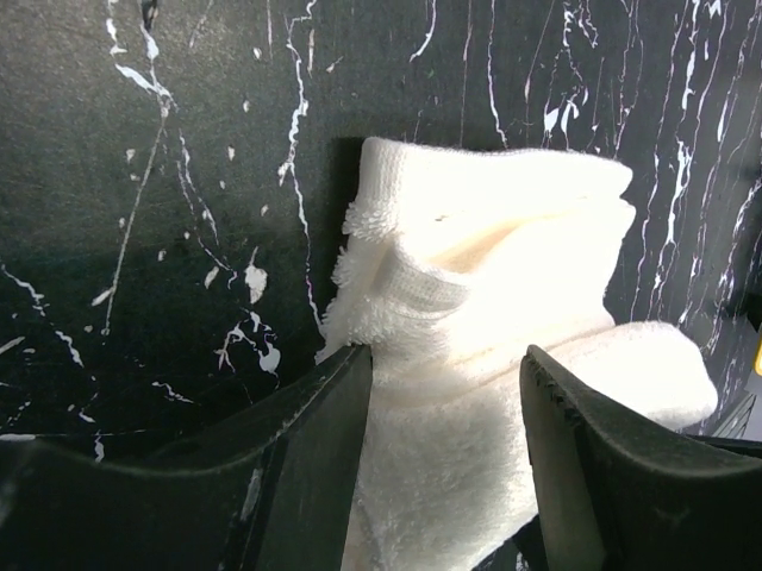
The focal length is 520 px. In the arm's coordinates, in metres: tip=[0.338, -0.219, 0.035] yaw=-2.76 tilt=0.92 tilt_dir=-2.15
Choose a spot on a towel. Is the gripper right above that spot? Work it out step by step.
Towel: pixel (487, 231)
Where the gripper would land: (438, 353)
Error right in the image ≈ 0.027 m
Error up in the image ≈ 0.030 m
Image right, in the arm's axes = (cos(yaw), sin(yaw)) = (cos(-2.76), sin(-2.76)) = (-0.928, -0.372)
Image up, in the arm's axes = (-sin(yaw), cos(yaw)) = (0.372, -0.928)
Move = error right · image right + error up · image up = 0.027 · (-0.928, -0.372) + 0.030 · (0.372, -0.928) = (-0.014, -0.038) m
New position = tip + move = (0.338, -0.219) + (-0.014, -0.038) = (0.324, -0.257) m
Distance to move = √((-0.014)² + (-0.038)²) = 0.040 m
Lined up (within 0.02 m)? 0.040 ≥ 0.02, so no
